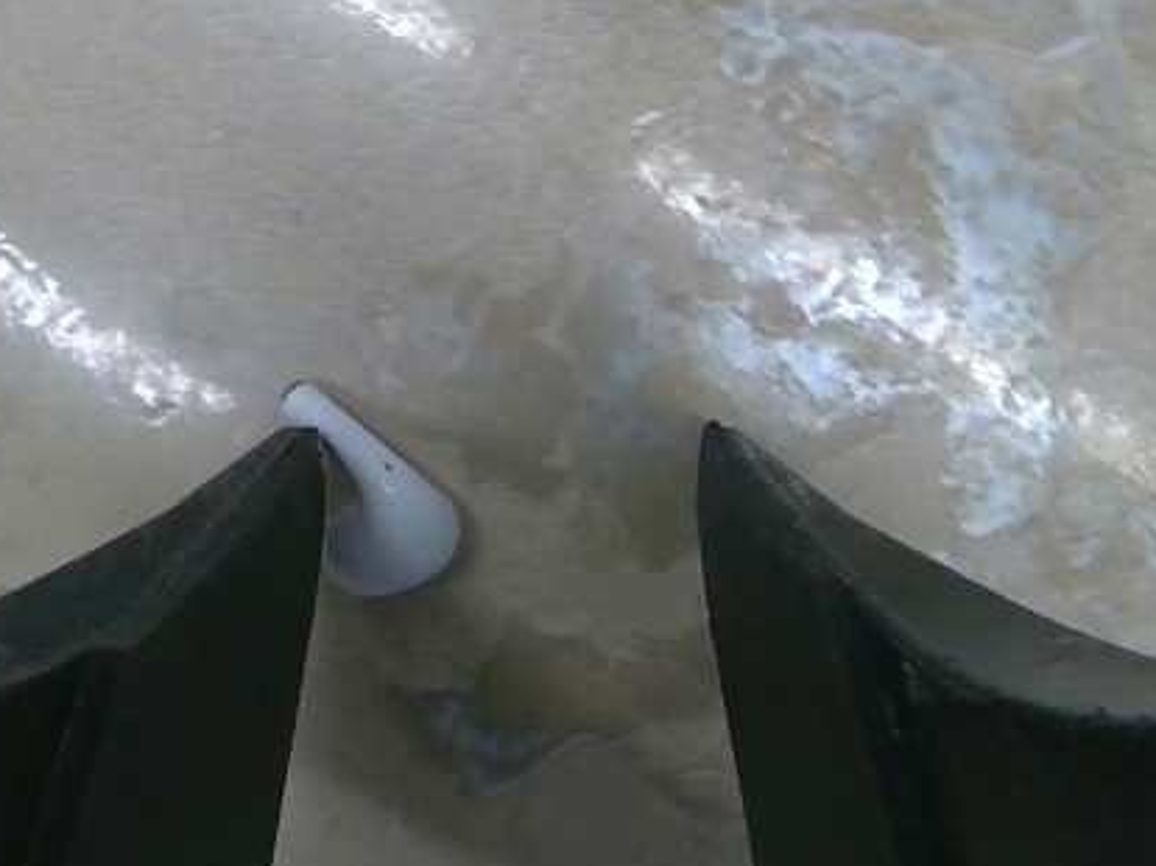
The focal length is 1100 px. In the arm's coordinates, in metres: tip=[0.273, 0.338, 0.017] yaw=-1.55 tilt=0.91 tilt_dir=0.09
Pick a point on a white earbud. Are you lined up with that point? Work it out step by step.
White earbud: at (389, 543)
Going straight down, the gripper lands at: (512, 450)
Gap right in the image: about -0.017 m
Gap up in the image: about -0.013 m
Image right, in the arm's axes = (cos(yaw), sin(yaw)) = (cos(-1.55), sin(-1.55)) = (0.021, -1.000)
Image up, in the arm's axes = (-sin(yaw), cos(yaw)) = (1.000, 0.021)
Move = gap right * image right + gap up * image up = -0.017 * (0.021, -1.000) + (-0.013) * (1.000, 0.021) = (-0.013, 0.017) m
Target = tip + move = (0.273, 0.338) + (-0.013, 0.017) = (0.260, 0.355) m
Distance to move = sqrt((-0.013)^2 + 0.017^2) = 0.021 m
Lined up (within 0.02 m)? 0.021 >= 0.02, so no
